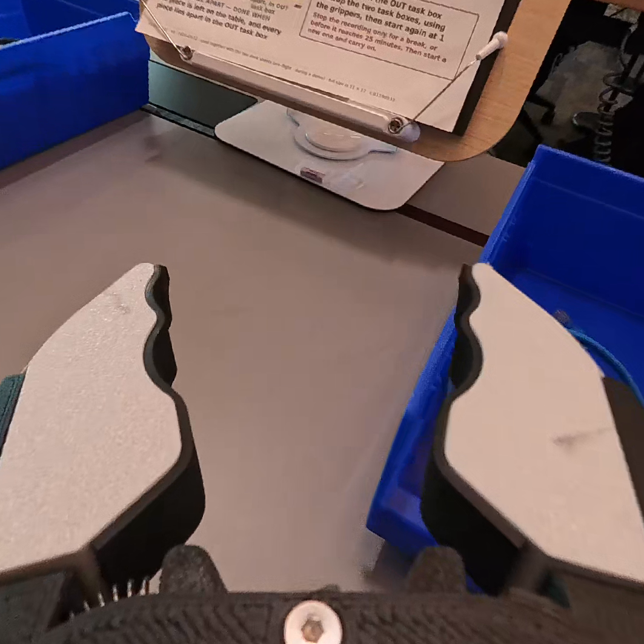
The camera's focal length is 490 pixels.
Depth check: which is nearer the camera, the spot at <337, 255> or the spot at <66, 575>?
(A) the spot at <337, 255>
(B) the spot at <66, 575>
B
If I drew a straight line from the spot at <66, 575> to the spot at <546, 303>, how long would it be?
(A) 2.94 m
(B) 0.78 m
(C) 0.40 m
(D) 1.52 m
C
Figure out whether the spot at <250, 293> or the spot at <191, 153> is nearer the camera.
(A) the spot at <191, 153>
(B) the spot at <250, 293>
B
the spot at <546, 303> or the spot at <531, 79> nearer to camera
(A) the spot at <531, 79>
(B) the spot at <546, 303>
A
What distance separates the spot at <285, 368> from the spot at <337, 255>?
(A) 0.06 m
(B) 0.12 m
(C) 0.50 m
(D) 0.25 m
B
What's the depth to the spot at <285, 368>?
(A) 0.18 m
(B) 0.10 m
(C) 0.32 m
C
